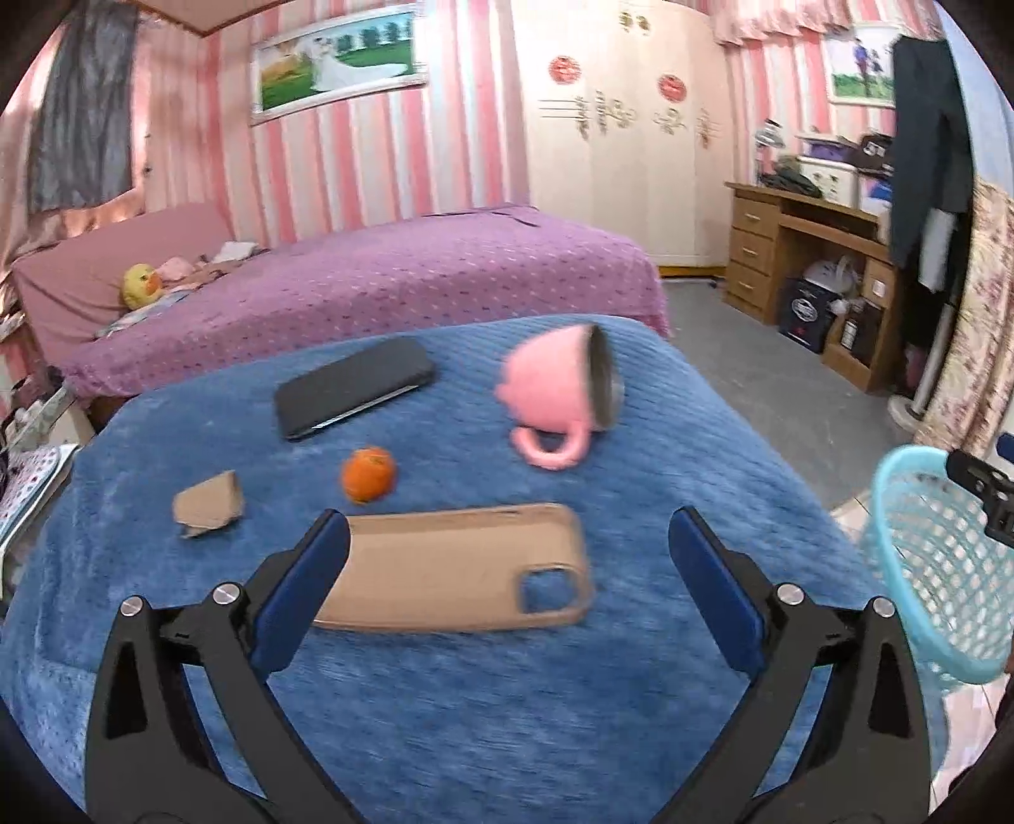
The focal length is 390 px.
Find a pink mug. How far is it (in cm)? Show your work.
Pixel: (561, 385)
Edge pixels: (541, 334), (582, 458)
Apparent span = sqrt((582 - 541)^2 + (458 - 334)^2) = 131 px
Actual span: about 9.1 cm
Distance from the camera = focal length * actual span / apparent span = 390 * 9.1 / 131 = 27.1 cm
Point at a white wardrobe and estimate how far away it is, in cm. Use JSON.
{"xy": [625, 84], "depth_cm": 177.2}
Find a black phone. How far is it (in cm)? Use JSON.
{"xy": [325, 396], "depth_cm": 32.9}
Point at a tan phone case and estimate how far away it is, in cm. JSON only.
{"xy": [417, 570], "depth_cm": 19.6}
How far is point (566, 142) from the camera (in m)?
1.949
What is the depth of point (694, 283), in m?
2.400
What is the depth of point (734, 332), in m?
1.695
